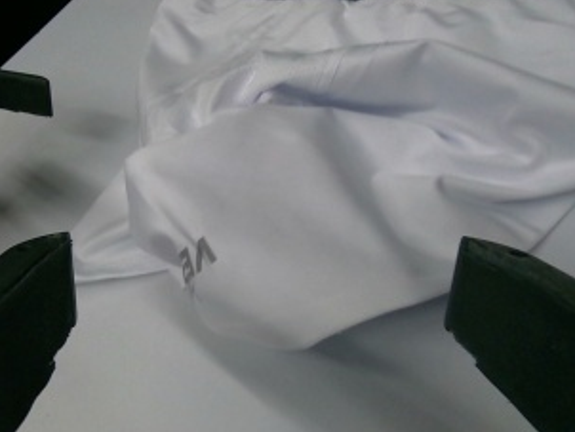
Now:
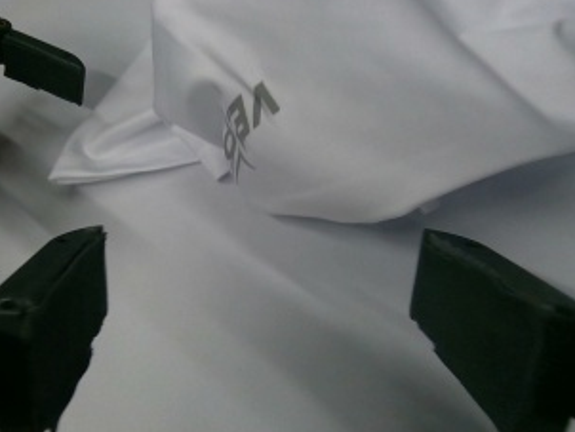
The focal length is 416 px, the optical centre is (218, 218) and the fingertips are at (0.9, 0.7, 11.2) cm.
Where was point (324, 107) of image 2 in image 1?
[250, 255]
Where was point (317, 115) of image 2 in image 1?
[245, 261]
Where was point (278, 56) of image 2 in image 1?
[219, 211]
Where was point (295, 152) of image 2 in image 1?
[230, 288]
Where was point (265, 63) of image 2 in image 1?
[207, 219]
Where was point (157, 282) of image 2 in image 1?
[131, 378]
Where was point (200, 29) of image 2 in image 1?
[160, 190]
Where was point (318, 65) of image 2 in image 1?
[247, 220]
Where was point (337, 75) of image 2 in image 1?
[261, 229]
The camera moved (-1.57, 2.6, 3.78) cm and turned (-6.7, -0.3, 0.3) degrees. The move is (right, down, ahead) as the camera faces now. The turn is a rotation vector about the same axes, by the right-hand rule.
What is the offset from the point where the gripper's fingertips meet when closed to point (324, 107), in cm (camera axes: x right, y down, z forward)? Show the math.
In image 1: (250, 255)
Lens distortion: small
Without the rotation = (250, 255) rotated by (6.7, 0.3, -0.3) degrees = (252, 206)
Disparity in y = 206 - 107 = 99 px
Pixels from centre = 206 - 218 = -12 px
Depth = (focal length * move down - pixels from centre * move ahead) / disparity = (416 * 2.6 - (-12) * 3.78) / 99 = (1081.6 - (-45.36)) / 99 = 1126.96 / 99 = 11.4 cm
Right of the camera = (x - centre x) * depth / focal length = (324 - 218) * 11.4 / 416 = 2.9 cm
Down from the camera = (y - centre y) * depth / focal length = (107 - 218) * 11.4 / 416 = -3.0 cm
From the fingertips = (right, down, depth) - fingertips = (2.9, -3.0, 11.4) - (0.9, 0.7, 11.2) = (2.0, -3.7, 0.2) cm
If I closed now, would that point be between the fingertips? no
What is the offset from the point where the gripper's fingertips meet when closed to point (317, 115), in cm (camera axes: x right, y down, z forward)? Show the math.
In image 1: (245, 261)
Lens distortion: small
Without the rotation = (245, 261) rotated by (6.7, 0.3, -0.3) degrees = (247, 212)
Disparity in y = 212 - 115 = 97 px
Pixels from centre = 212 - 218 = -6 px
Depth = (focal length * move down - pixels from centre * move ahead) / disparity = (416 * 2.6 - (-6) * 3.78) / 97 = (1081.6 - (-22.68)) / 97 = 1104.28 / 97 = 11.4 cm
Right of the camera = (x - centre x) * depth / focal length = (317 - 218) * 11.4 / 416 = 2.7 cm
Down from the camera = (y - centre y) * depth / focal length = (115 - 218) * 11.4 / 416 = -2.8 cm
From the fingertips = (right, down, depth) - fingertips = (2.7, -2.8, 11.4) - (0.9, 0.7, 11.2) = (1.8, -3.5, 0.2) cm
If I closed now, would that point be between the fingertips? no
